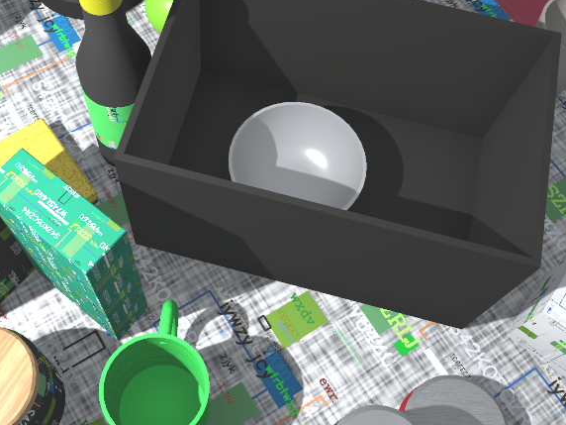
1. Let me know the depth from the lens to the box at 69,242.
about 18 inches
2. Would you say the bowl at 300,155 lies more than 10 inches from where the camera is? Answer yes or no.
yes
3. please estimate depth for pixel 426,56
about 25 inches
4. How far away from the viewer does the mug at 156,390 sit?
about 24 inches
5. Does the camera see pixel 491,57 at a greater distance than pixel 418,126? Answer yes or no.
no
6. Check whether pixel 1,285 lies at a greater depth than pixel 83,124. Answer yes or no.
no
